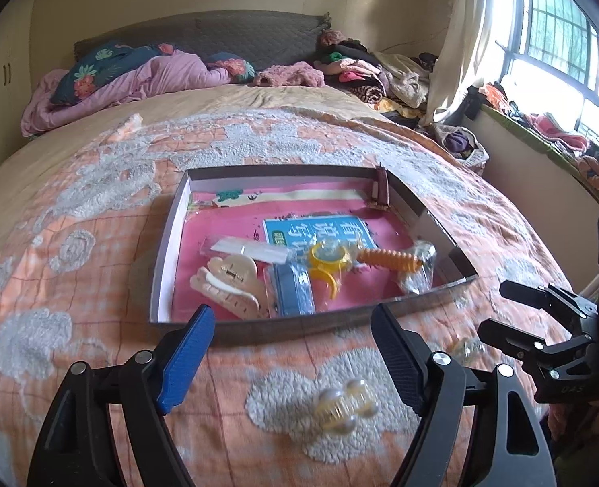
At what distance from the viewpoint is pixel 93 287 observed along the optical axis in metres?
0.187

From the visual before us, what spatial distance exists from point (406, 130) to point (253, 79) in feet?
3.163

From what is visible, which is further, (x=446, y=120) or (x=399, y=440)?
(x=446, y=120)

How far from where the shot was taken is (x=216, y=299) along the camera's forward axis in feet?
0.602

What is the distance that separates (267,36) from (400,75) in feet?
3.400

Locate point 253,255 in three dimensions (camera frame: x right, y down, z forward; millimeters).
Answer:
(-41, 11, 218)

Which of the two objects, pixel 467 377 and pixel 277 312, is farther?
pixel 277 312

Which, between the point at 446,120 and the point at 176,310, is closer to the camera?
the point at 176,310

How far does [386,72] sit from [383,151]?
4.445ft

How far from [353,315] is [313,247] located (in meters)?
0.082

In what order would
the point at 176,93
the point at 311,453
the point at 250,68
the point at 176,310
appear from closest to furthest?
the point at 311,453 < the point at 176,310 < the point at 176,93 < the point at 250,68

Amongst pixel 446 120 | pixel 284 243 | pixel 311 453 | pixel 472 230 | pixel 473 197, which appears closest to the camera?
pixel 311 453

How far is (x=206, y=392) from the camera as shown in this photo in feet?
0.472

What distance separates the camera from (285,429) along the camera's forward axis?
13.7 cm

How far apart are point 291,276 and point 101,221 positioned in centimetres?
27.0

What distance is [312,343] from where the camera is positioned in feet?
0.612

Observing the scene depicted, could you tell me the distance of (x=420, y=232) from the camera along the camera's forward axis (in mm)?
287

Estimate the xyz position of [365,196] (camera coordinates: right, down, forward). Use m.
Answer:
(0.101, -0.072, 0.364)

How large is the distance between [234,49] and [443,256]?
1.988m

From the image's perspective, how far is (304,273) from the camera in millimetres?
182

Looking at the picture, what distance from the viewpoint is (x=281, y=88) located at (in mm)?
1113

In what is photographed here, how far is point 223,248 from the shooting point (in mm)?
222

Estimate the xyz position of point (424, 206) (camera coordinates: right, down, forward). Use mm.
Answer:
(167, -50, 299)
